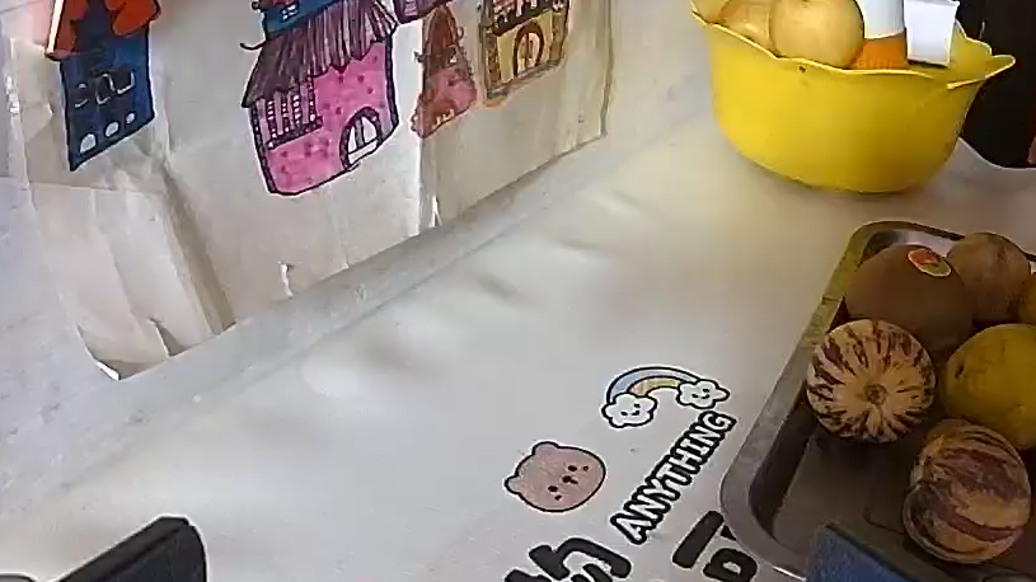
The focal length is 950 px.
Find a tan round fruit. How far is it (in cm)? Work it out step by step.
Pixel: (867, 379)
Edge pixels: (853, 440), (891, 325)
Size in pixels = sqrt((891 - 853)^2 + (440 - 325)^2) = 121 px
Actual size: about 4.8 cm
Distance from the camera = focal length * actual size / size in pixels = 950 * 4.8 / 121 = 37.7 cm
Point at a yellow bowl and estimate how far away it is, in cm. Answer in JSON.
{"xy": [817, 126], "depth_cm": 53.5}
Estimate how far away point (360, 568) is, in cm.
30.8
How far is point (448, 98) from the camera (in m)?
0.43
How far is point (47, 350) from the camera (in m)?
0.31
